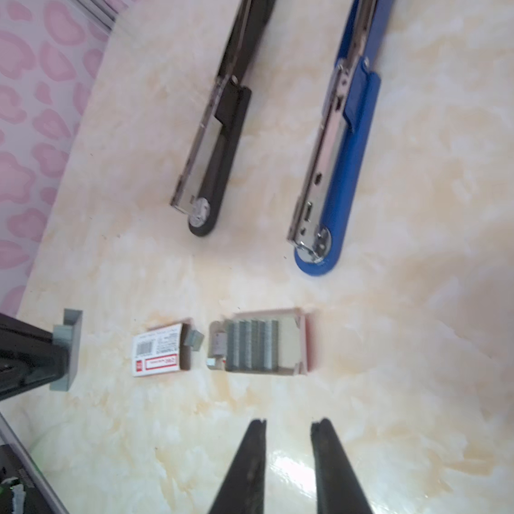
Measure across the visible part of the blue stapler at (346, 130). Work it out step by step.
Physical span ~ 3.8 cm
Opposite edges: (320, 124), (368, 136)
Span in pixels = sqrt((368 - 320)**2 + (136 - 124)**2) = 49 px
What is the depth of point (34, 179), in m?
0.605
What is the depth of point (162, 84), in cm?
43.5
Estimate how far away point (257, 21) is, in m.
0.317
